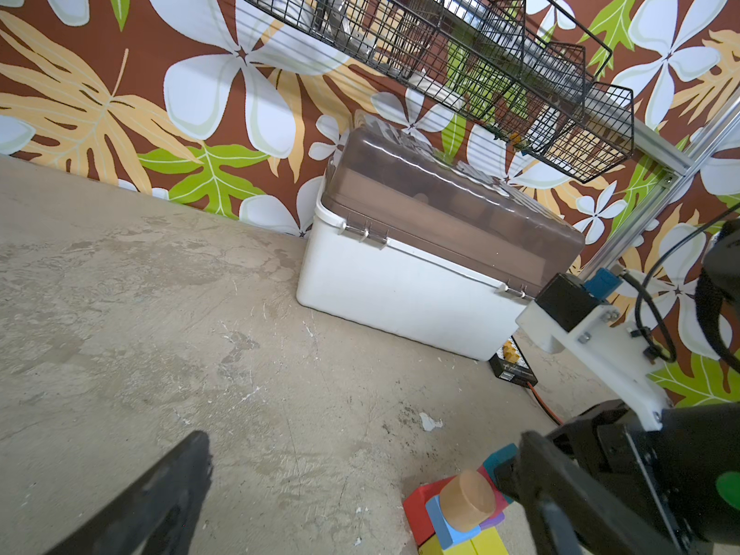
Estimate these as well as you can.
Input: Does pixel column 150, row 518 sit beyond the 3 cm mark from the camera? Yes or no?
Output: yes
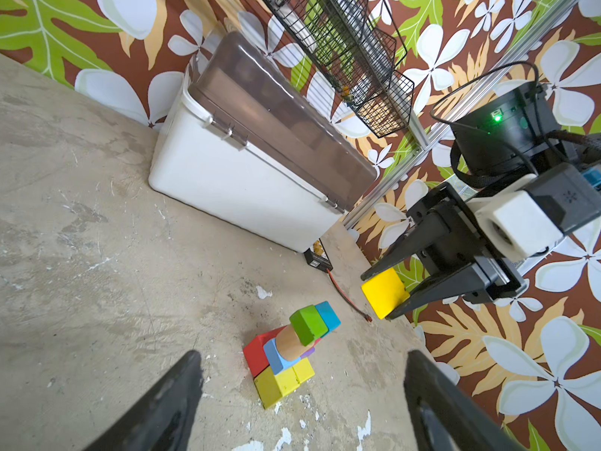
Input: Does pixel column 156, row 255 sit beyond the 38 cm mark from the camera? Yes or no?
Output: no
